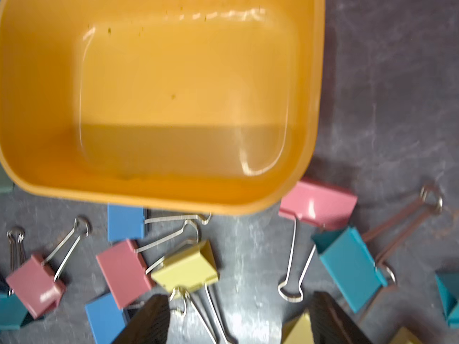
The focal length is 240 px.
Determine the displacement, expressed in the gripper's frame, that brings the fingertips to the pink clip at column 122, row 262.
Left by 11.2 centimetres; down by 8.6 centimetres; forward by 10.6 centimetres.
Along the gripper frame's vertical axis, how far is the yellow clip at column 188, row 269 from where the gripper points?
Down by 7.3 centimetres.
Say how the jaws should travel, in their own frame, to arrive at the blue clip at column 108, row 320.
Left by 12.5 centimetres; down by 13.2 centimetres; forward by 8.2 centimetres.
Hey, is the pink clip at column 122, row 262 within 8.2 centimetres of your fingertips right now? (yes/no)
No.
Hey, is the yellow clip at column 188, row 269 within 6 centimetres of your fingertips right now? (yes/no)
No.
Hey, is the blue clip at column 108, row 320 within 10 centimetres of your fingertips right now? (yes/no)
No.
